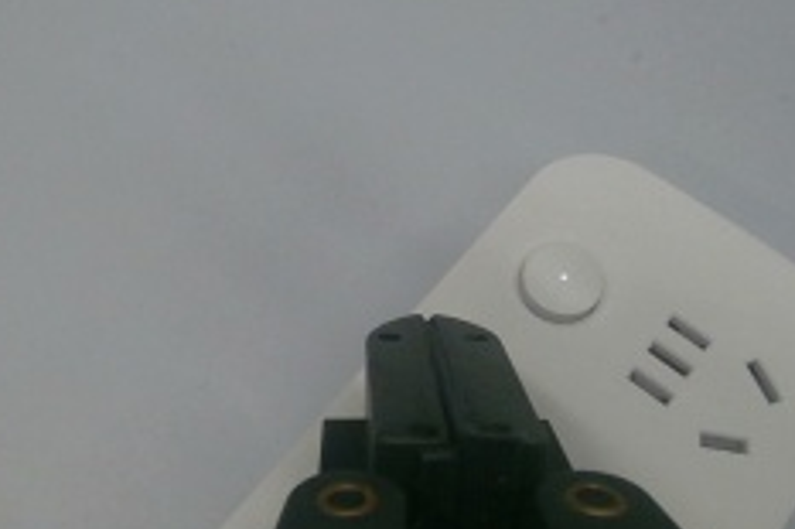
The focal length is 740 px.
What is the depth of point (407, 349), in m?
0.097
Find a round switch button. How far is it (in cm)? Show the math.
Location: (561, 274)
Opposite edges: (520, 283), (602, 283)
Span in pixels = 602 - 520 = 82 px
Physical span ≈ 1.4 cm
Depth = focal length × physical span / span in pixels = 740 × 1.4 / 82 = 12.6 cm
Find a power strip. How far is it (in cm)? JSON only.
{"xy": [687, 349], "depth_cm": 12.4}
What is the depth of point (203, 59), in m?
0.187
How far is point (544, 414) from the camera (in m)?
0.119
